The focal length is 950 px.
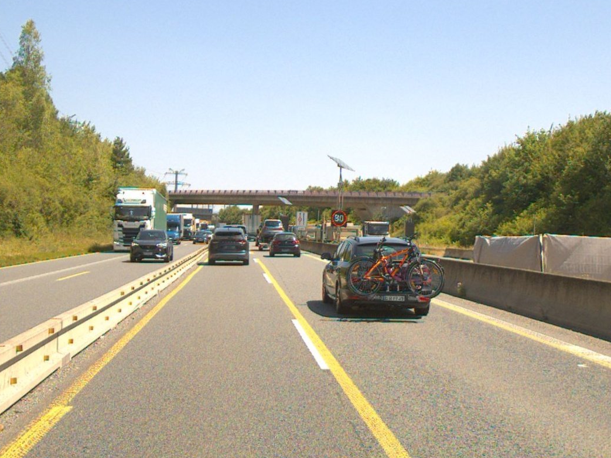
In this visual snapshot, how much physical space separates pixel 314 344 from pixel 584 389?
4.21 meters

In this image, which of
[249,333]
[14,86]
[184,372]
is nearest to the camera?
[184,372]

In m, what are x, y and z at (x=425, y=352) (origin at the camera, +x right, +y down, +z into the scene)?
(1.54, 1.52, 12.26)

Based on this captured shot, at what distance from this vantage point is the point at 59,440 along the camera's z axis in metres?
6.84

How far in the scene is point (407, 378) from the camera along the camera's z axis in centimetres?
1002

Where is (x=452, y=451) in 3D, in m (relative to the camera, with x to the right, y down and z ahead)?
(1.03, 1.48, 6.67)

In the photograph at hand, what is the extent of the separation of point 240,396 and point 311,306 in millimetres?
10541

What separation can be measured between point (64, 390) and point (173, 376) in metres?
1.33

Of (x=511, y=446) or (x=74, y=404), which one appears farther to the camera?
(x=74, y=404)

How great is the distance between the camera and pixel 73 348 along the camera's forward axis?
11026 mm

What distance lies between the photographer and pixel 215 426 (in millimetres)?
7369

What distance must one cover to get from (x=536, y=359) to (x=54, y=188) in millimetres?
58201

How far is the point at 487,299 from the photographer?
22.0 meters

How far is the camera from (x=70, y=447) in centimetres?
654

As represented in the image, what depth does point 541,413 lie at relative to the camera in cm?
827

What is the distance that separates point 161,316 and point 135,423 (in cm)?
920

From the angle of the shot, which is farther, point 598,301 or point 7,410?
point 598,301

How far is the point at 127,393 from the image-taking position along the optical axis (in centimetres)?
877

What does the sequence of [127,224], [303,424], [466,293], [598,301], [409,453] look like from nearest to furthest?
[409,453]
[303,424]
[598,301]
[466,293]
[127,224]

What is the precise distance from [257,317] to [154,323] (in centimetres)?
211

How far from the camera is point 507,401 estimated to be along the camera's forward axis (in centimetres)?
881

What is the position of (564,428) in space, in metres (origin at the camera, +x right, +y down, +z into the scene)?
(2.06, 1.52, 7.65)

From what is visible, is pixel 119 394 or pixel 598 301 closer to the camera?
pixel 119 394
